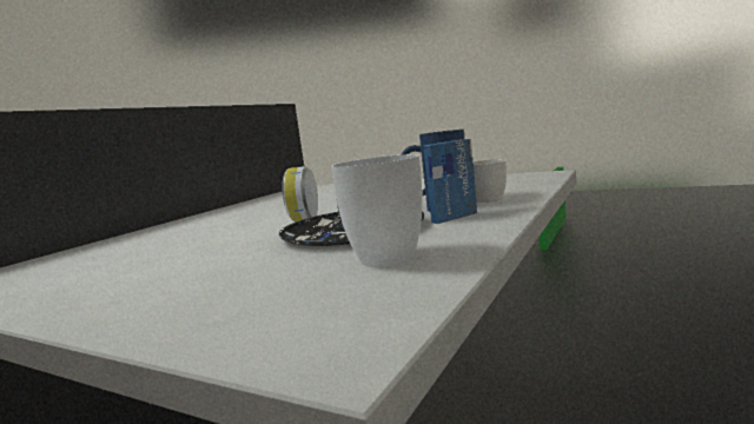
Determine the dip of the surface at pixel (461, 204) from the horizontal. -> approximately 90°
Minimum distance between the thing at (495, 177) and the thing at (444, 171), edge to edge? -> approximately 5.9 cm
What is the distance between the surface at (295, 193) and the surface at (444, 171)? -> approximately 22.9 cm
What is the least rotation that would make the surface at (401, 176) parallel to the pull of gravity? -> approximately 1°
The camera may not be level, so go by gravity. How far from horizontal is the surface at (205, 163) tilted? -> approximately 90°
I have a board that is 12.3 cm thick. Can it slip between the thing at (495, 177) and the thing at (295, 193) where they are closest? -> yes
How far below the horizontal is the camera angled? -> approximately 10°
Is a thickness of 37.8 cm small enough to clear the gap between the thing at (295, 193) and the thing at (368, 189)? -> no
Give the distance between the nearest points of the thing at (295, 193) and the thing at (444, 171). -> approximately 19.4 cm
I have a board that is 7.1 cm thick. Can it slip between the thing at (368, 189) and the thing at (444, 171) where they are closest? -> yes
